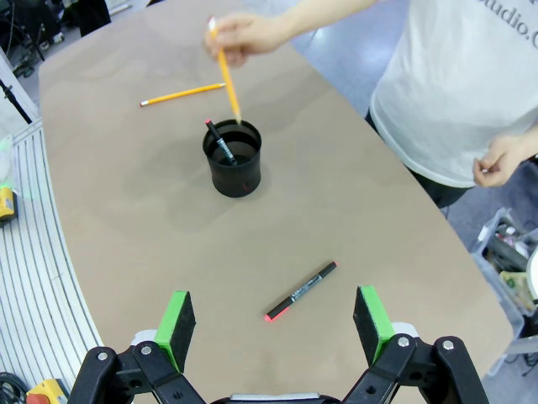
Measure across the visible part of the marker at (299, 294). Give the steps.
Real size ≈ 13.4 cm
Edges: (266, 321), (336, 264)
Apparent size = √((336 - 266)² + (321 - 264)²) = 90 px
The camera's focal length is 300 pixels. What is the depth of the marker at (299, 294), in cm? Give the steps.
Distance from the camera = focal length · real size / apparent size = 300 · 13.4 / 90 = 44.7 cm
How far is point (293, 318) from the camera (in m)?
0.42
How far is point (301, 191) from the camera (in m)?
0.50
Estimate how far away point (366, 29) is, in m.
2.22
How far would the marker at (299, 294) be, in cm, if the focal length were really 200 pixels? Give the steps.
Distance from the camera = focal length · real size / apparent size = 200 · 13.4 / 90 = 29.8 cm
